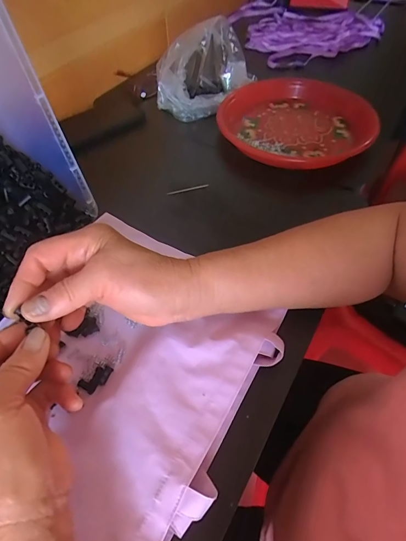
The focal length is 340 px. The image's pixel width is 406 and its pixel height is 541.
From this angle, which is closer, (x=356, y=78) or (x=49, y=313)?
(x=49, y=313)

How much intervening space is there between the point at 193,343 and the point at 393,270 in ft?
0.631

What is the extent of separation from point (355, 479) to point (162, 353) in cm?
17.7

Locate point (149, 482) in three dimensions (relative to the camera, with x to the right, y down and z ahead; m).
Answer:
(-0.038, 0.151, 0.242)

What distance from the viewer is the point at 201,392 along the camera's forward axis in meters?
0.282

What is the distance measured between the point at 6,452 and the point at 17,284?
4.27 inches

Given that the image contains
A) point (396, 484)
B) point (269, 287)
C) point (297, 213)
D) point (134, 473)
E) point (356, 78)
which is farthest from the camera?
point (356, 78)

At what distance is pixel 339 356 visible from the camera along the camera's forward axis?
0.680 m

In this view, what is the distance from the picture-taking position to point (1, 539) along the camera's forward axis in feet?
0.556

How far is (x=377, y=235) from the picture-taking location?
12.35 inches

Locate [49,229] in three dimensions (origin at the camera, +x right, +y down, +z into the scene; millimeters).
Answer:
(-176, -47, 387)

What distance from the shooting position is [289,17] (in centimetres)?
84.2

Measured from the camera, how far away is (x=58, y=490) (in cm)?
19.8

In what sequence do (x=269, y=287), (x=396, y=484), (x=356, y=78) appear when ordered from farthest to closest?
(x=356, y=78)
(x=269, y=287)
(x=396, y=484)

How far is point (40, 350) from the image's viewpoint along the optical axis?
231 millimetres

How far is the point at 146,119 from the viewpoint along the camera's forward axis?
0.577m

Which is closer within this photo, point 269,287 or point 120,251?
point 120,251

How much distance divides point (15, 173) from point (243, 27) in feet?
2.130

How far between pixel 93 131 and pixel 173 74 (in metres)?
0.186

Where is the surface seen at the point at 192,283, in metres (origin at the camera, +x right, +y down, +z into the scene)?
(-0.008, 0.010, 0.260)

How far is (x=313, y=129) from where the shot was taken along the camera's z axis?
0.540m

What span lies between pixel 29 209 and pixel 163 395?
0.267 metres

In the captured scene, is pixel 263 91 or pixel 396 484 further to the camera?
pixel 263 91
